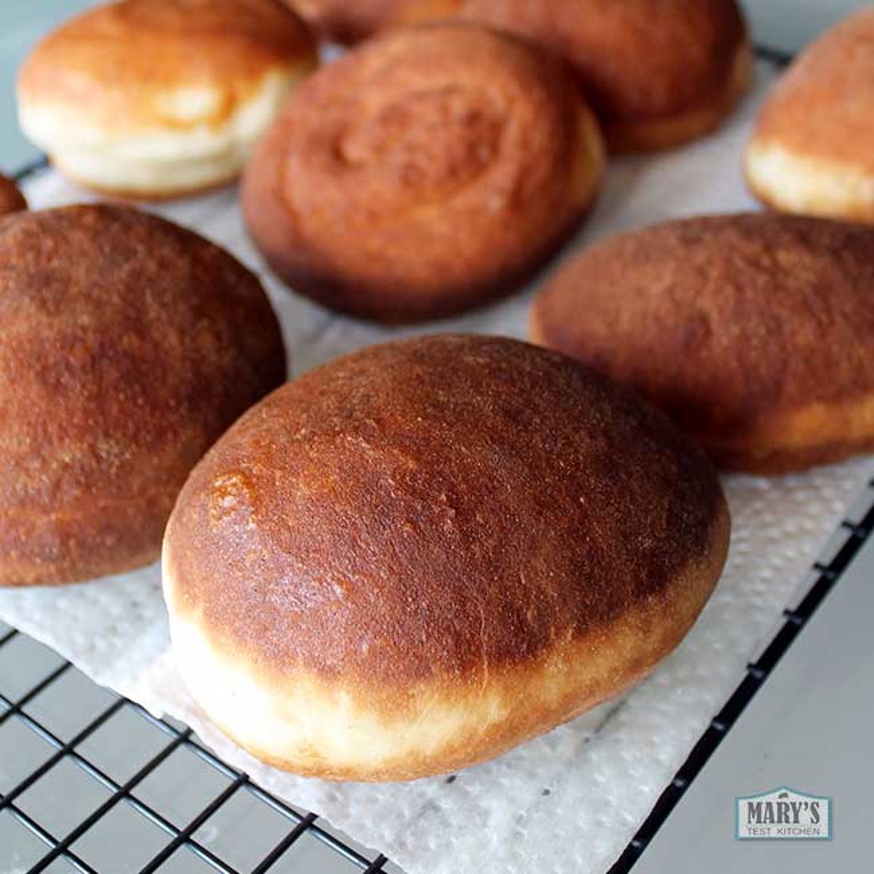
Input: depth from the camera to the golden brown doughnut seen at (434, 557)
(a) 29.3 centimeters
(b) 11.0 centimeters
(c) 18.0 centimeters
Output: a
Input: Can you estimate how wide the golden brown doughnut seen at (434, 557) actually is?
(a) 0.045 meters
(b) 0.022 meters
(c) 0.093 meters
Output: c
